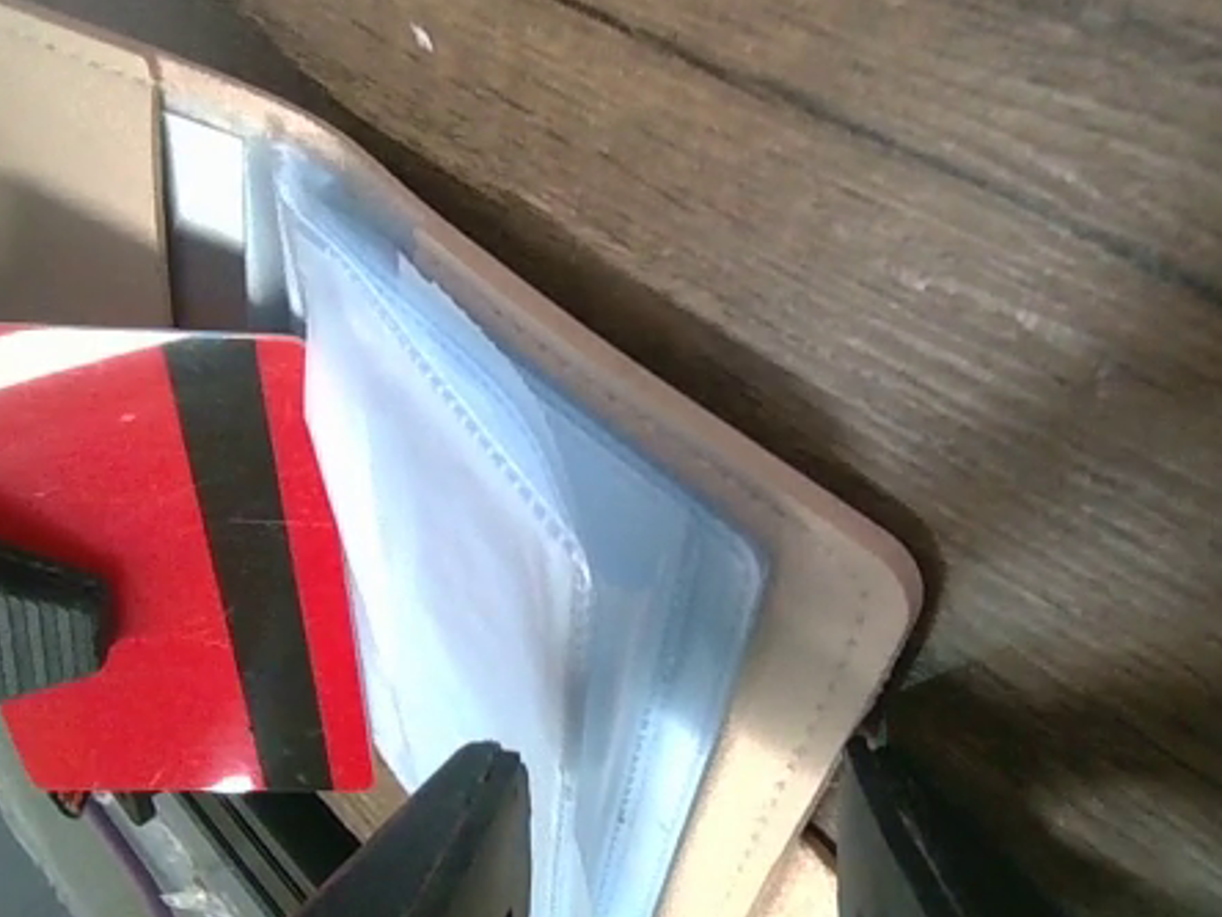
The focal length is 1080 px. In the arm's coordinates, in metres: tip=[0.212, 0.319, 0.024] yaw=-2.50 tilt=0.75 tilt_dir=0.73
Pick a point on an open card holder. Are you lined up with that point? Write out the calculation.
Open card holder: pixel (827, 615)
Where the gripper would land if it went straight down: (745, 756)
Gap right in the image ≈ 0.006 m
Gap up in the image ≈ 0.020 m
Image right, in the arm's axes = (cos(yaw), sin(yaw)) = (cos(-2.50), sin(-2.50)) = (-0.801, -0.598)
Image up, in the arm's axes = (-sin(yaw), cos(yaw)) = (0.598, -0.801)
Move = gap right × image right + gap up × image up = 0.006 × (-0.801, -0.598) + 0.020 × (0.598, -0.801) = (0.007, -0.020) m
Goal = tip + move = (0.212, 0.319) + (0.007, -0.020) = (0.219, 0.299) m
Length of the move = √(0.007² + (-0.020)²) = 0.021 m
Lined up (within 0.02 m)? 0.021 ≥ 0.02, so no
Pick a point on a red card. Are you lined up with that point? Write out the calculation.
Red card: pixel (100, 557)
Where the gripper would land if it went straight down: (745, 756)
Gap right in the image ≈ -0.091 m
Gap up in the image ≈ -0.008 m (as if seen from straight overhead; perspective puts the point's pixel above the landing spot)
Image right, in the arm's axes = (cos(yaw), sin(yaw)) = (cos(-2.50), sin(-2.50)) = (-0.801, -0.598)
Image up, in the arm's axes = (-sin(yaw), cos(yaw)) = (0.598, -0.801)
Move = gap right × image right + gap up × image up = -0.091 × (-0.801, -0.598) + (-0.008) × (0.598, -0.801) = (0.068, 0.061) m
Goal = tip + move = (0.212, 0.319) + (0.068, 0.061) = (0.280, 0.380) m
Length of the move = √(0.068² + 0.061²) = 0.091 m
Lined up (within 0.02 m)? 0.091 ≥ 0.02, so no
